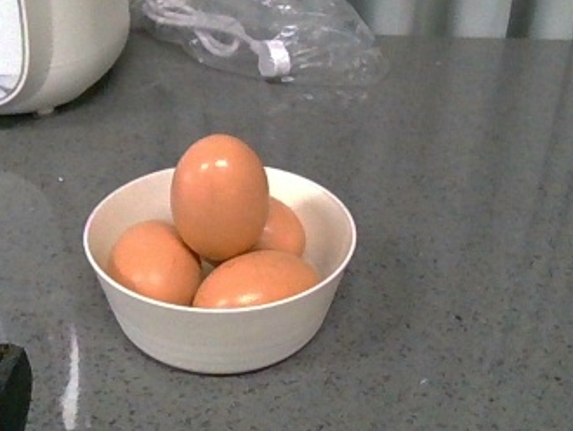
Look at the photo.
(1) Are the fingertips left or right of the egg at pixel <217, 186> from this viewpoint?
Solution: right
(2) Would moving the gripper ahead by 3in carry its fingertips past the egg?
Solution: no
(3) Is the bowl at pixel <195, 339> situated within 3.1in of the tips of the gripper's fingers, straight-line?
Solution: no
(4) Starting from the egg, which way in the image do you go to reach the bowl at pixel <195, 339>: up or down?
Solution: down
